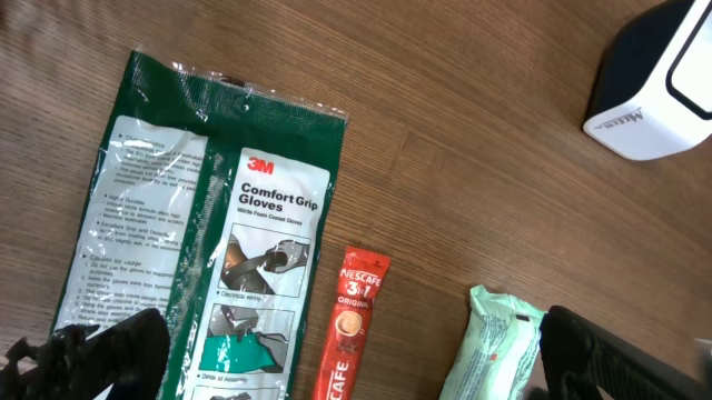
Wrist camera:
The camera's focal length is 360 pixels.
**Question:** Would nudging the green packet seen at column 214, row 179 a little to the left in the camera's view make the gap between the green packet seen at column 214, row 179 and the gripper smaller or larger?
**Answer:** larger

**Question:** Suppose the green packet seen at column 214, row 179 gets bumped leftward in the photo. Does that move it toward the centre?
**Answer:** no

